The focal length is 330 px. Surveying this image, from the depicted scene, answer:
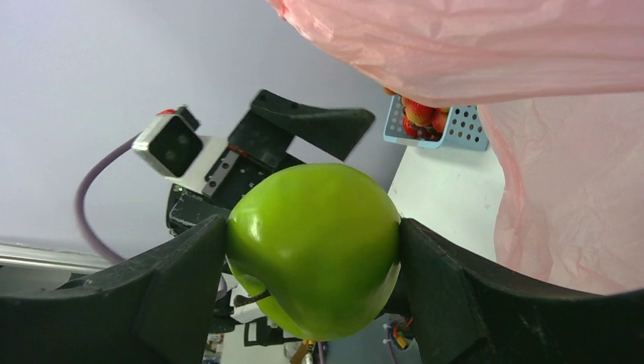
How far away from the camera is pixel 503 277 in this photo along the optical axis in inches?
3.09

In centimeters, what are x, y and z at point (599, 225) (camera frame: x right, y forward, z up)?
(24.9, 28.9, -3.9)

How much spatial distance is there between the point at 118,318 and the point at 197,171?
0.238m

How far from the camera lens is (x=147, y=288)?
0.075 m

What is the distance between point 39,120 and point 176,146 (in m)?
0.565

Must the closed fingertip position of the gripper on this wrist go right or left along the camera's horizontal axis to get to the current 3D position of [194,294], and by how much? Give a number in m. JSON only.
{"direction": "left", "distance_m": 0.036}

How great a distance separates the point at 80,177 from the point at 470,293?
0.827 meters

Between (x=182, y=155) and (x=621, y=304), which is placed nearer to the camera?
(x=621, y=304)

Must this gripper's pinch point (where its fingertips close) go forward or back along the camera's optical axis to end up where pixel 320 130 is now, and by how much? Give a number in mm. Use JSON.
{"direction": "forward", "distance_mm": 122}

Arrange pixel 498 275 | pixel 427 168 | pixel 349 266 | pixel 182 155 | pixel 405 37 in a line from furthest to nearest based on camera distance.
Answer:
pixel 427 168 → pixel 182 155 → pixel 349 266 → pixel 405 37 → pixel 498 275

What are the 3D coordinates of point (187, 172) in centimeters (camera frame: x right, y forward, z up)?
(-11.6, 28.8, 0.8)

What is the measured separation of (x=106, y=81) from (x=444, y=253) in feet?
2.377

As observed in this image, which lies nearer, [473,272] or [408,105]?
[473,272]

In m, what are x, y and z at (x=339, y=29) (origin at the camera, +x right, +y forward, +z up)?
(0.007, 0.106, 0.049)

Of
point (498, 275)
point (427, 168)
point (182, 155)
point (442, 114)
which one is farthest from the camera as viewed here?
point (427, 168)

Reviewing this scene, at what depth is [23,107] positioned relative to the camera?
2.042 ft

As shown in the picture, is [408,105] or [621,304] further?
[408,105]

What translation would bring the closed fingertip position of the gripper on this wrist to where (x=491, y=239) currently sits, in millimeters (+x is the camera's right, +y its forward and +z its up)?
(241, 303, -62)

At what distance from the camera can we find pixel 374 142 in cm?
76.7

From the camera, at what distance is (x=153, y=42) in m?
0.611

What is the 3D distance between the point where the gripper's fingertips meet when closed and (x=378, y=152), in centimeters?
64.9

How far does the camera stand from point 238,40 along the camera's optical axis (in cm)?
63.3

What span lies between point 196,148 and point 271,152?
6.7cm

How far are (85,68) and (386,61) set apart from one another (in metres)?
0.706

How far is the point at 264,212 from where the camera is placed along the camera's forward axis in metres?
0.133

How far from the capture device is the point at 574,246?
0.291m

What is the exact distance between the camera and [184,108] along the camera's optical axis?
280 millimetres
